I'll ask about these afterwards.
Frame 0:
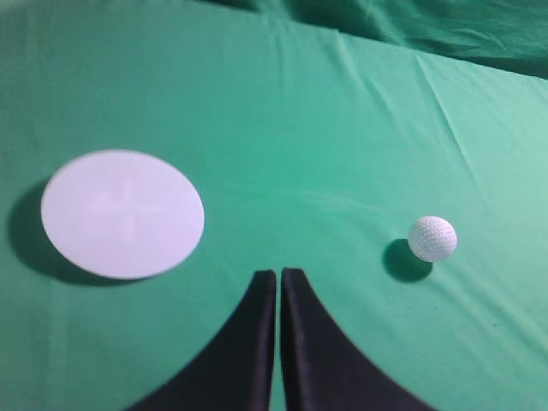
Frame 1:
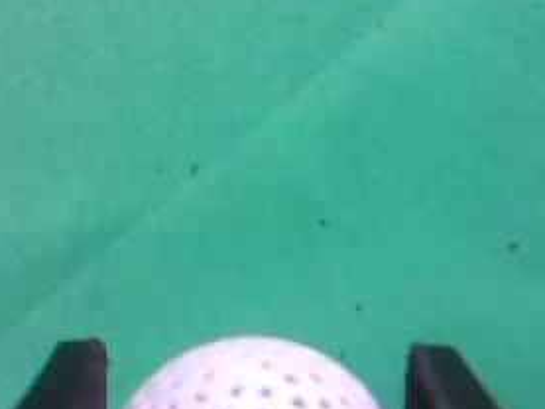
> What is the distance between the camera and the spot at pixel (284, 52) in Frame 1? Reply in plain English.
Roughly 0.144 m from the viewpoint.
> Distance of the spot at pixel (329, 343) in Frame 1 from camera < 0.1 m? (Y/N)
N
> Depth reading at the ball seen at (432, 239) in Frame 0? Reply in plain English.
0.355 m.
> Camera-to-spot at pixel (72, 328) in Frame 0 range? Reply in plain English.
About 0.267 m.
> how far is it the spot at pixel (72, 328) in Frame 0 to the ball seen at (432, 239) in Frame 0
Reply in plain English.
They're about 0.278 m apart.
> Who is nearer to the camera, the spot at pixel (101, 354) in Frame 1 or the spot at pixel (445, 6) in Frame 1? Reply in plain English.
The spot at pixel (101, 354) in Frame 1 is closer to the camera.
